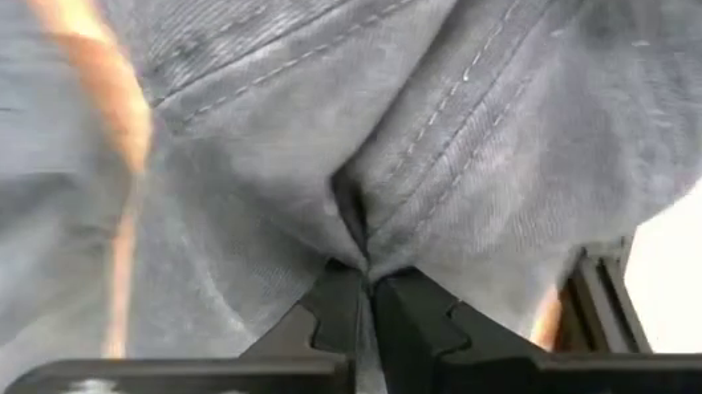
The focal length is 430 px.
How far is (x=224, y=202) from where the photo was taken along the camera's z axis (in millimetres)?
102

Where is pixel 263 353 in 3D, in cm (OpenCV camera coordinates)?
(-1.2, 2.1, 5.8)

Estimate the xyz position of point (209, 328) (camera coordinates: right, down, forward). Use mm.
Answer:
(-38, 35, 113)

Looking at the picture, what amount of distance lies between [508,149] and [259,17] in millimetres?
56

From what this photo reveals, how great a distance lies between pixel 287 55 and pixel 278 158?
0.020 metres

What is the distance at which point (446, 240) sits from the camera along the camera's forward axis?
0.091 metres

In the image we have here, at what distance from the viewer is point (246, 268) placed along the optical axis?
105 mm

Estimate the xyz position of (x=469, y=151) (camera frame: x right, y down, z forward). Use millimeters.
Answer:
(24, -9, 89)

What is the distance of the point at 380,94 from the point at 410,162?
1.5cm

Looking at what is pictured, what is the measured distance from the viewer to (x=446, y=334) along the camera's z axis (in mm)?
65

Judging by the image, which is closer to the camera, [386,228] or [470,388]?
[470,388]

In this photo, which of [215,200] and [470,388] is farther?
[215,200]

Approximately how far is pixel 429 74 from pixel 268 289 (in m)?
0.061

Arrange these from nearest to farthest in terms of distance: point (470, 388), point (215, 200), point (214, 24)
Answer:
point (470, 388) → point (214, 24) → point (215, 200)

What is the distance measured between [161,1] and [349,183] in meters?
0.050

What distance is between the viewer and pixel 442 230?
0.296 feet

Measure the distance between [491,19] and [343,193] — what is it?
0.046 m

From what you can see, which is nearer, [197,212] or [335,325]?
[335,325]

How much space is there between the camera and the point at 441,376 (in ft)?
0.198

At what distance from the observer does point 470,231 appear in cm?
9.2

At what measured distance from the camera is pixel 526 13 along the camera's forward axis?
0.087 meters

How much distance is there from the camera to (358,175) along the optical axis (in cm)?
9.0

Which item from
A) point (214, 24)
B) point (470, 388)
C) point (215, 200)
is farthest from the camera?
point (215, 200)
